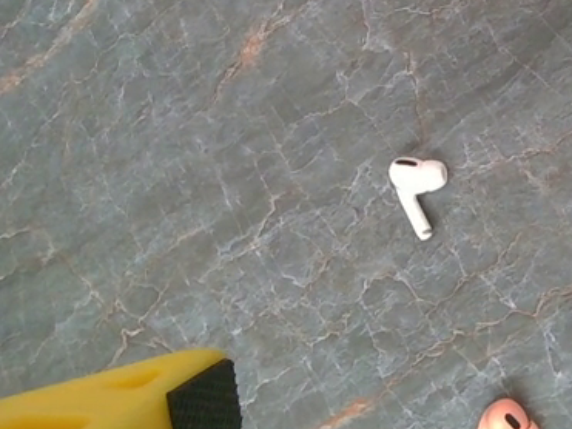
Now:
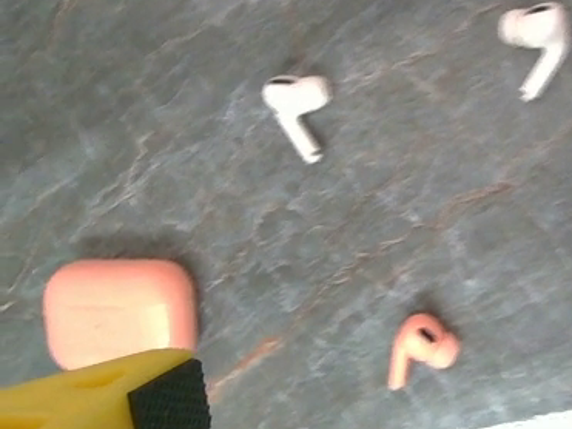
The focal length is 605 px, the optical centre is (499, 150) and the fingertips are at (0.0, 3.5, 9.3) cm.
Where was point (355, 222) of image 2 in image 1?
[455, 300]
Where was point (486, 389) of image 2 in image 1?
out of view
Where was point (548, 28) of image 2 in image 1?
out of view
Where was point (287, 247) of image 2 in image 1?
[389, 315]
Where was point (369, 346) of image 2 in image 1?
[454, 423]
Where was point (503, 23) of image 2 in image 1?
out of view
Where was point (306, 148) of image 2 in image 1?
[419, 226]
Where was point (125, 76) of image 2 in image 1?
[269, 140]
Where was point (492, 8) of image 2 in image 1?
out of view
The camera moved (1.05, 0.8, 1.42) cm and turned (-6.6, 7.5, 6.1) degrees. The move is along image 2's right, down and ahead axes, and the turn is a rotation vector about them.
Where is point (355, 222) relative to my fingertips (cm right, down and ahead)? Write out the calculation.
Same point in image 1: (455, 300)
Lens distortion: small
With the camera's turn undone = (455, 300) rotated by (6.6, -7.5, -6.1) degrees = (389, 238)
Parallax in x = 389 − 355 = 34 px
Pixels from centre = 389 − 499 = -110 px
Depth = (focal length × move right − pixels from centre × move ahead) / parallax = (605 × 1.05 − (-110) × 1.42) / 34 = (635.25 − (-156.2)) / 34 = 791.45 / 34 = 23.3 cm
Right of the camera = (x − centre x) × depth / focal length = (355 − 499) × 23.3 / 605 = -5.5 cm
Down from the camera = (y − centre y) × depth / focal length = (222 − 150) × 23.3 / 605 = 2.8 cm
Offset = (right, down, depth) − fingertips = (-5.5, 2.8, 23.3) − (0.0, 3.5, 9.3) = (-5.5, -0.7, 14.0) cm
Would closing now pinch that exact spot? no
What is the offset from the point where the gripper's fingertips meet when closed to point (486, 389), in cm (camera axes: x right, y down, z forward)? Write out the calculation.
Same point in image 1: out of view, so can't triangulate
Depth ≈ 22.0 cm
Right of the camera = (x − centre x) × depth / focal length = (486 − 499) × 22.0 / 605 = -0.5 cm
Down from the camera = (y − centre y) × depth / focal length = (389 − 150) × 22.0 / 605 = 8.7 cm
Offset = (right, down, depth) − fingertips = (-0.5, 8.7, 22.0) − (0.0, 3.5, 9.3) = (-0.5, 5.2, 12.7) cm
Would closing now pinch that exact spot? no
